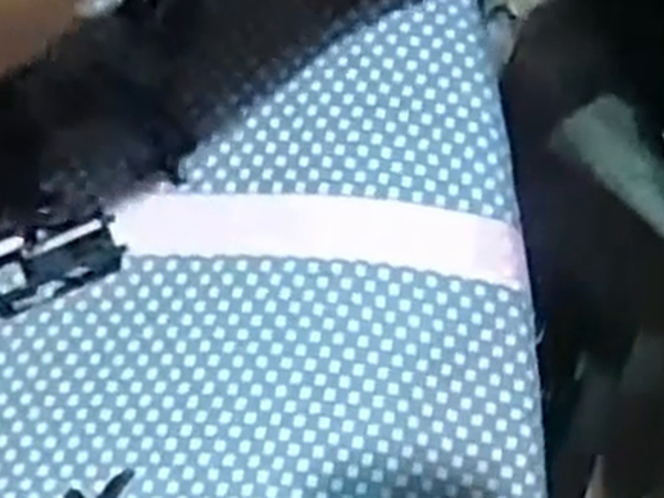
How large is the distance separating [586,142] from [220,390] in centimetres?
24.9

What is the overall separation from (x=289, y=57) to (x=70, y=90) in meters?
0.06

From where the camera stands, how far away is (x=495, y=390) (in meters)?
0.29

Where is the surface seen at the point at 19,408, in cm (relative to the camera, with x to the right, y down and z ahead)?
(-8.6, 4.4, 30.7)

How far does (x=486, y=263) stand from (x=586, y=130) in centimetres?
20.6

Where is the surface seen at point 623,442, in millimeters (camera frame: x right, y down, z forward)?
(175, 116, 633)

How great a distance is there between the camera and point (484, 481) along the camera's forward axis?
28.1cm

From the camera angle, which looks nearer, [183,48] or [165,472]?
[165,472]

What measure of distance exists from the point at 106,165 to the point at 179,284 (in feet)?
0.14

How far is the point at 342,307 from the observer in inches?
11.84

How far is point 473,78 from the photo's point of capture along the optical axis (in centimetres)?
31.5

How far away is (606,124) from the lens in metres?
0.48

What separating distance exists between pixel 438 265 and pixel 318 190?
0.04m

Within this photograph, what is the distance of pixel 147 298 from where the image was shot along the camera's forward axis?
310 mm

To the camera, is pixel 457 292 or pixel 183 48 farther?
pixel 183 48

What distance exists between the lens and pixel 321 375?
29.7 cm

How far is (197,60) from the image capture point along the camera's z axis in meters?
0.33

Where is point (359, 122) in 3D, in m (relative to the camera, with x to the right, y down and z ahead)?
(0.008, -0.037, 0.316)

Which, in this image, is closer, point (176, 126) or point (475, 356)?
point (475, 356)

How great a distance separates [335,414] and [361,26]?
0.379ft

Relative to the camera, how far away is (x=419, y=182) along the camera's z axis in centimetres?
30.8
